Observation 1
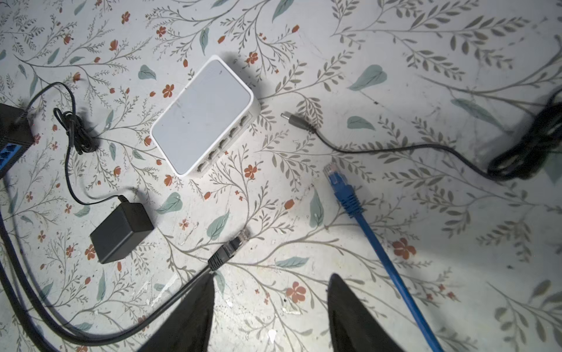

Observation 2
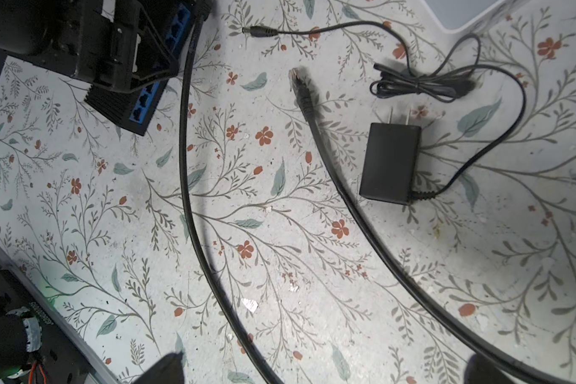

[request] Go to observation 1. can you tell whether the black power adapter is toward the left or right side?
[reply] left
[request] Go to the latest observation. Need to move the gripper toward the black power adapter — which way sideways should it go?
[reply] right
